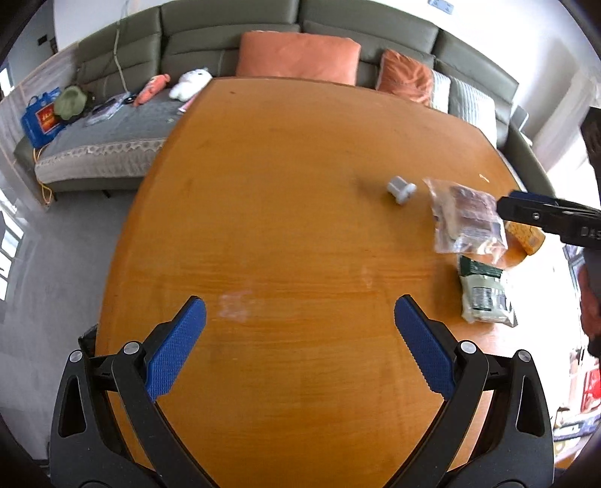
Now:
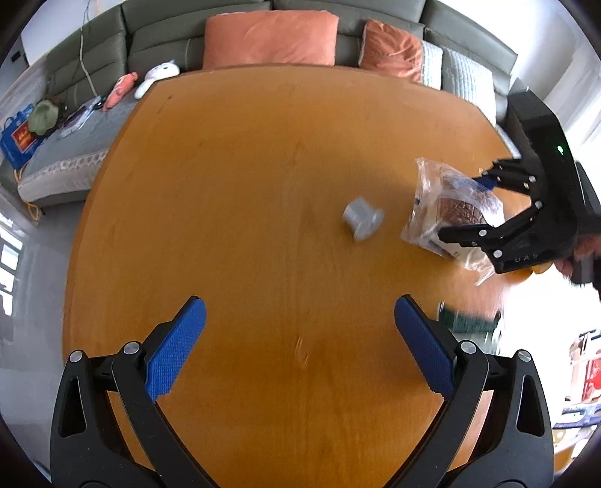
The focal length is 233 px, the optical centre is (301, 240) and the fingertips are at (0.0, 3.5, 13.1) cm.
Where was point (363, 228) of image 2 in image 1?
[403, 195]
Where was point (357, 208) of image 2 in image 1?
[396, 183]
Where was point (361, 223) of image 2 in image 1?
[401, 192]
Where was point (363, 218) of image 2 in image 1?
[402, 189]
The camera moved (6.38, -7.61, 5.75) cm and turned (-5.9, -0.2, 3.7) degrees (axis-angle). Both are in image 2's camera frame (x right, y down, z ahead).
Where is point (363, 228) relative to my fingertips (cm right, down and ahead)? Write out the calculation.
Match in image 1: (403, 195)
Lens distortion: too large to triangulate
Depth ≈ 19.3 cm
Right of the camera = (x - centre x) * depth / focal length = (363 - 301) * 19.3 / 233 = 5.1 cm
Down from the camera = (y - centre y) * depth / focal length = (228 - 240) * 19.3 / 233 = -1.0 cm
From the fingertips = (right, down, depth) - fingertips = (5.1, -1.0, 19.3) - (0.0, 3.5, 13.1) = (5.1, -4.5, 6.2) cm
Between the fingers? no
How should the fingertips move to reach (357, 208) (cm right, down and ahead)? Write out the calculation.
Match in image 1: (396, 183)
Lens distortion: too large to triangulate
Depth ≈ 20.0 cm
Right of the camera = (x - centre x) * depth / focal length = (357 - 301) * 20.0 / 233 = 4.8 cm
Down from the camera = (y - centre y) * depth / focal length = (208 - 240) * 20.0 / 233 = -2.7 cm
From the fingertips = (right, down, depth) - fingertips = (4.8, -2.7, 20.0) - (0.0, 3.5, 13.1) = (4.8, -6.2, 6.9) cm
Between the fingers? no
